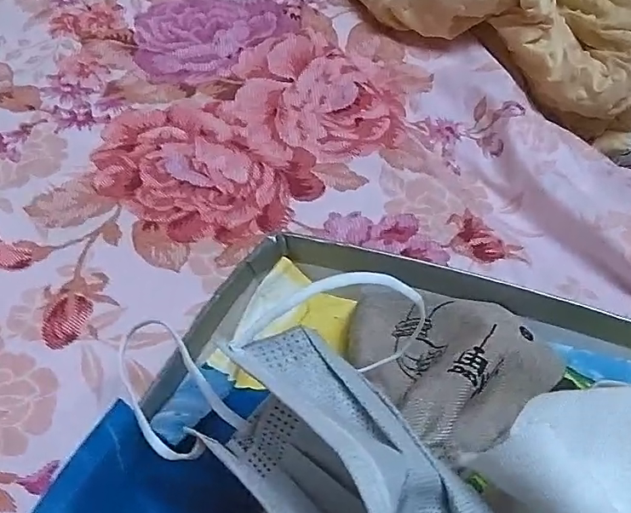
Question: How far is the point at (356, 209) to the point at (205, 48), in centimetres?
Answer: 19 cm

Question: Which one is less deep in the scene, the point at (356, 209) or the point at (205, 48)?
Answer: The point at (356, 209)

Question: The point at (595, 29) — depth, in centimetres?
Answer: 52 cm

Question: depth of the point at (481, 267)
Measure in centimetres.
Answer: 37 cm

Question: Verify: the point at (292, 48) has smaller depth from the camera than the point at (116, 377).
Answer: Nope

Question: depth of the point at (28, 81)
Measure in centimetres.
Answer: 41 cm

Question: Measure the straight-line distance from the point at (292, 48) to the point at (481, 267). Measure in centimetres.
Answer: 24 cm

